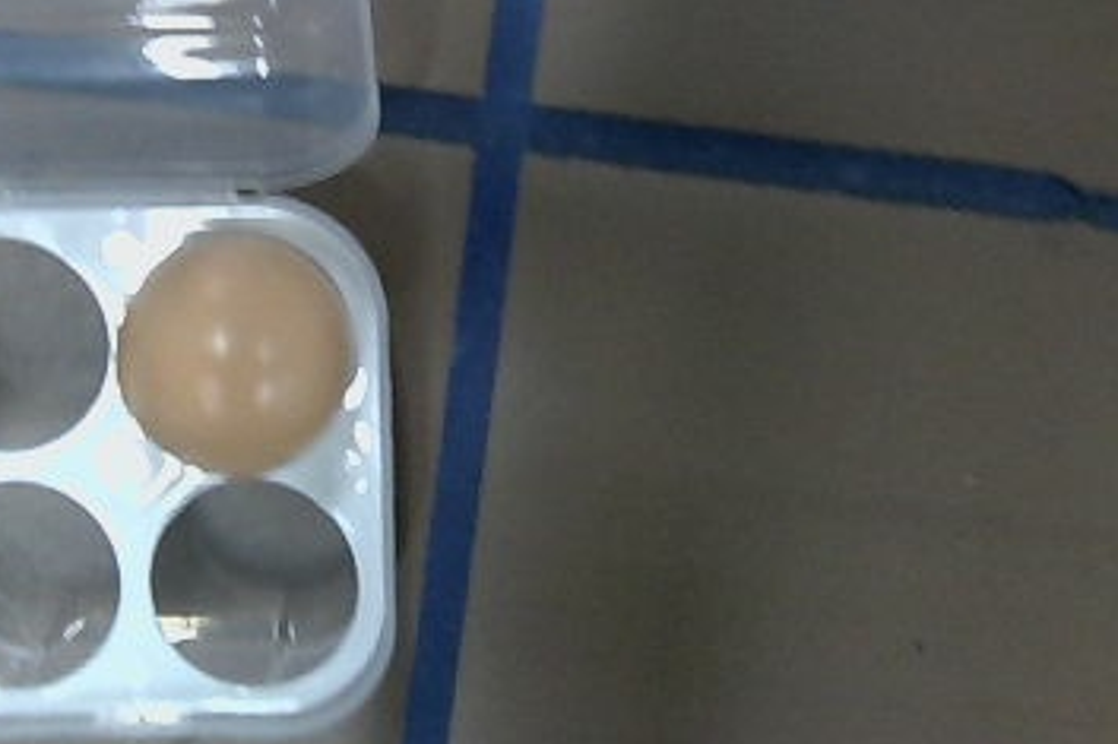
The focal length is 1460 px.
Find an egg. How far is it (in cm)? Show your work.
Pixel: (242, 353)
Edge pixels: (165, 450), (309, 257)
Apparent size = sqrt((309 - 165)**2 + (450 - 257)**2) = 241 px
True size ~ 4.2 cm
Depth = focal length * true size / apparent size = 1460 * 4.2 / 241 = 25.4 cm
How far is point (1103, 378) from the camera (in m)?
0.305
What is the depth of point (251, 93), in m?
0.296
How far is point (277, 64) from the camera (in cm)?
29.5
